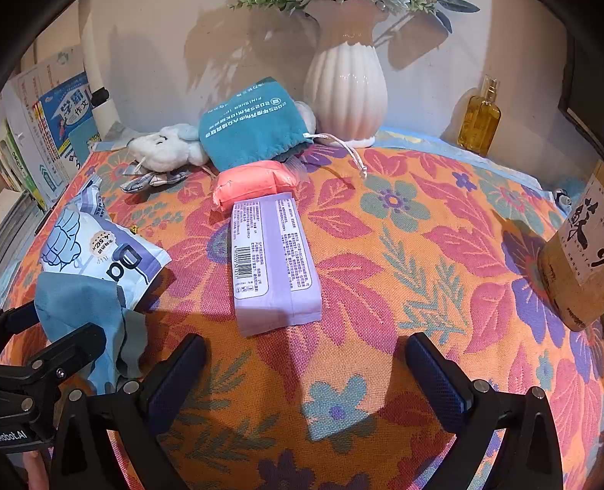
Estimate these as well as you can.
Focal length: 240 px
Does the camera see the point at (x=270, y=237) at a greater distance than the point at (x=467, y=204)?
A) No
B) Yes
A)
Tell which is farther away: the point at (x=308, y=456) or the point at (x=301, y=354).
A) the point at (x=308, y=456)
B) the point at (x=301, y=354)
B)
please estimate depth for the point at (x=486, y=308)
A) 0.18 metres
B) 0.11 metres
B)
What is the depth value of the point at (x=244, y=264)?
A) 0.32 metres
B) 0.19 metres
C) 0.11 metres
C)
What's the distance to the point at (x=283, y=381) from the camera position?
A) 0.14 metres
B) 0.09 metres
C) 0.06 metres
B)
